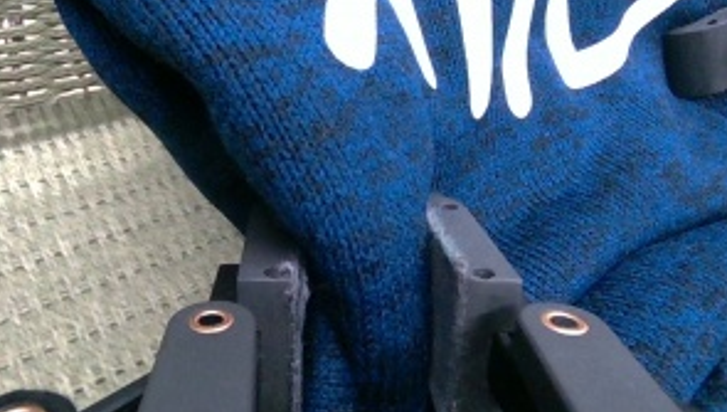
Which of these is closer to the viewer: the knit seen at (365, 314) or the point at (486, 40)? Looks like the knit seen at (365, 314).
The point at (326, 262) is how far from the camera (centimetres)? The camera is 8.3 cm from the point at (326, 262).
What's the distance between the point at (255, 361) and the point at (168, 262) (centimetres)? They're about 25.5 cm apart.
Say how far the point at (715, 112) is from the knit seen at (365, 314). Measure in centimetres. Straight line: 15.5 cm.
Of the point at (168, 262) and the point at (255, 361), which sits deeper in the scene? The point at (168, 262) is the more distant one.
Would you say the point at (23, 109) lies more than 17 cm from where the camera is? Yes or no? yes
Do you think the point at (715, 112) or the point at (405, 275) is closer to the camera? Pretty sure it's the point at (405, 275).
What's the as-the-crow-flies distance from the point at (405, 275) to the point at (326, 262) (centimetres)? I get 1.3 cm.
